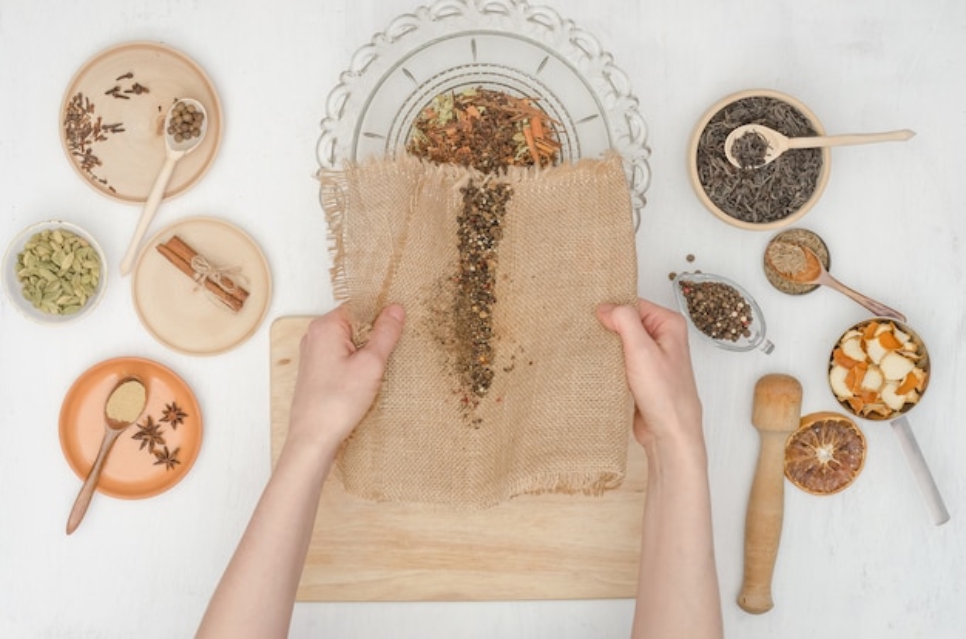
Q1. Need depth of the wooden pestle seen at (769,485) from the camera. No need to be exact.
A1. about 96 centimeters

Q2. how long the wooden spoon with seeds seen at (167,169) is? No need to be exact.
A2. about 16 centimeters

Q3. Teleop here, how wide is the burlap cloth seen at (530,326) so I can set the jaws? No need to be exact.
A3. about 26 centimeters

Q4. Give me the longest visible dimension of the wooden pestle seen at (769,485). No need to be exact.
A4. about 20 centimeters

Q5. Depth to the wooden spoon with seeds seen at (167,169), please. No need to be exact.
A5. about 95 centimeters

